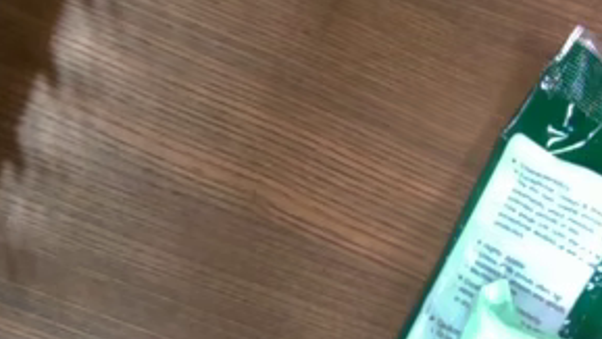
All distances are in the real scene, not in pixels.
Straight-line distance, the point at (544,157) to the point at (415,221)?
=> 5.4cm.
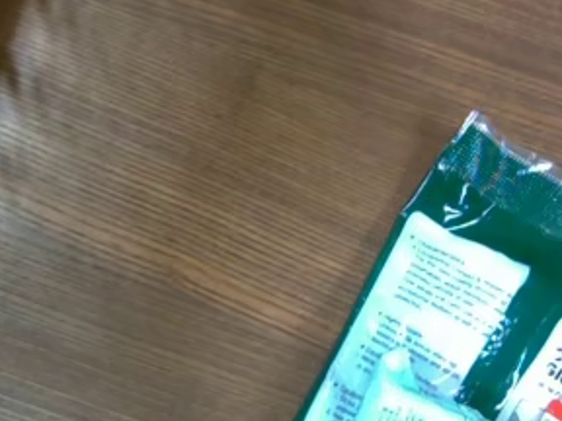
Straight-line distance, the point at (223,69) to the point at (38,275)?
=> 11.7cm.
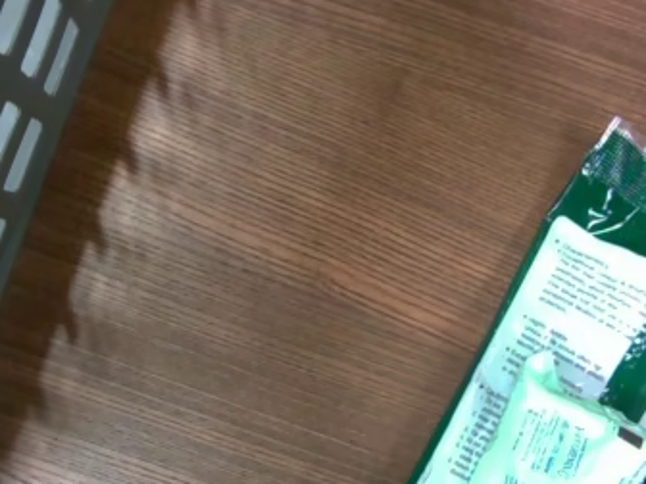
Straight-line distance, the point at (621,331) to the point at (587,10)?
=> 13.9cm.
